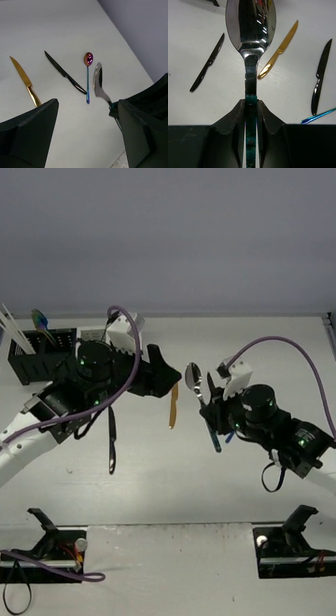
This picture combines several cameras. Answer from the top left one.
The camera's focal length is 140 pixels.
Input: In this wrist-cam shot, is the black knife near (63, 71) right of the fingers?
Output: No
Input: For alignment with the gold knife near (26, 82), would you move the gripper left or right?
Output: left
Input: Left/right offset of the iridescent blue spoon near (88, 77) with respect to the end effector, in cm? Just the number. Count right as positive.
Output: -1.6
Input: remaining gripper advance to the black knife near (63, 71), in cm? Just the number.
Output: 26.8
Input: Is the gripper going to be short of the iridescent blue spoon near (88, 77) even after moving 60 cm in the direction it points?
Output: No
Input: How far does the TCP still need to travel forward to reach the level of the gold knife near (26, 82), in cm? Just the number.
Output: 19.5
